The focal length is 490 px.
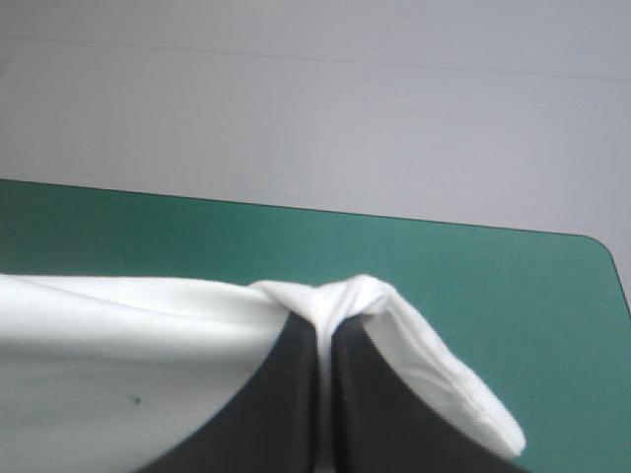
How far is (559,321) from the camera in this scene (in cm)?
55.1

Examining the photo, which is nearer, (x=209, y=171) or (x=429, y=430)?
(x=429, y=430)

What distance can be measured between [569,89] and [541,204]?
0.272 meters

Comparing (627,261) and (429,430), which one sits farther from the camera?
(627,261)

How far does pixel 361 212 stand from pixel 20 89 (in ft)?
1.766

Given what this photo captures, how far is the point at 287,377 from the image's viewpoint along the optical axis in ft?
0.279

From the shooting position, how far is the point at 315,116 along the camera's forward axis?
0.722 m

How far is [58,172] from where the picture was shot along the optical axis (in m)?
0.632

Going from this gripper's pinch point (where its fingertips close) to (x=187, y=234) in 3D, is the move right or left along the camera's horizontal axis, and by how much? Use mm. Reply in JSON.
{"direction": "left", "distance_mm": 156}

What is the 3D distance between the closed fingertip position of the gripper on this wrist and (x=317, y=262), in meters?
0.460

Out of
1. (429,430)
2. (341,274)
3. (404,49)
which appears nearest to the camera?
(429,430)

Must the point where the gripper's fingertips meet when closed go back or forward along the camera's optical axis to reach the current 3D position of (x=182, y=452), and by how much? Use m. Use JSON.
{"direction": "back", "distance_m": 0.059}

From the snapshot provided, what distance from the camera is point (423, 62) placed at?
81.9 cm

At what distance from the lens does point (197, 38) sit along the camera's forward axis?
0.817 metres

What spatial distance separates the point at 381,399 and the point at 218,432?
0.026 m

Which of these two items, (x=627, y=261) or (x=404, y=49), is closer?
(x=627, y=261)

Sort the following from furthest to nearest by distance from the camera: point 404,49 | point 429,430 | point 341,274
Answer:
point 404,49 > point 341,274 > point 429,430

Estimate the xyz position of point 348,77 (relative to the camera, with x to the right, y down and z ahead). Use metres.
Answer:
(0.054, -0.219, 0.783)

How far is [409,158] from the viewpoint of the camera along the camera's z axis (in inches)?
26.87

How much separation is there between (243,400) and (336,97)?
0.708m

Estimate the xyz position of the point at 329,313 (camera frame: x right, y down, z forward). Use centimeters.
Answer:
(0.3, 2.3, 11.2)

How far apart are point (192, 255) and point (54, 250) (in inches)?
6.26

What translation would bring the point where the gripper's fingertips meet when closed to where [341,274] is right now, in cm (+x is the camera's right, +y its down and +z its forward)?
(3.0, 3.9, 45.0)

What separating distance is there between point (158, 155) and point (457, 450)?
64.8 cm

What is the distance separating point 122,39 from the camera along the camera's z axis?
2.645 feet

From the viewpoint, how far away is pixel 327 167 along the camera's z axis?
2.176ft

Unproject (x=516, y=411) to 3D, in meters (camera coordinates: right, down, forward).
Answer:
(0.199, 0.195, 0.485)
